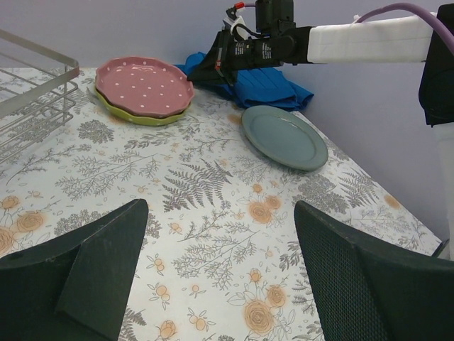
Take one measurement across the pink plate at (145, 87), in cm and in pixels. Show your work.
Real span ≈ 19.4 cm
Edges: (95, 81), (194, 92)
Apparent span = √((194 - 95)² + (92 - 81)²) = 100 px
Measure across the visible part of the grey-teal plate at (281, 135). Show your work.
Real span ≈ 21.7 cm
Edges: (243, 114), (326, 162)
Apparent span = √((326 - 243)² + (162 - 114)²) = 96 px
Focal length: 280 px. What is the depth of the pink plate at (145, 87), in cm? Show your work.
Depth = focal length × real span / apparent span = 280 × 19.4 / 100 = 54.3 cm
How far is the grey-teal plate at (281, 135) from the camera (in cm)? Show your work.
Depth = focal length × real span / apparent span = 280 × 21.7 / 96 = 63.3 cm
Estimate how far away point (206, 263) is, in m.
0.380
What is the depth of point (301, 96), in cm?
78.5
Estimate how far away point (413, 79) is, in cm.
61.1
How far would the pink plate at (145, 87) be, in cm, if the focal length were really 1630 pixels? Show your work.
Depth = focal length × real span / apparent span = 1630 × 19.4 / 100 = 316.2 cm
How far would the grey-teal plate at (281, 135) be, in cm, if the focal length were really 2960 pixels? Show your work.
Depth = focal length × real span / apparent span = 2960 × 21.7 / 96 = 669.1 cm
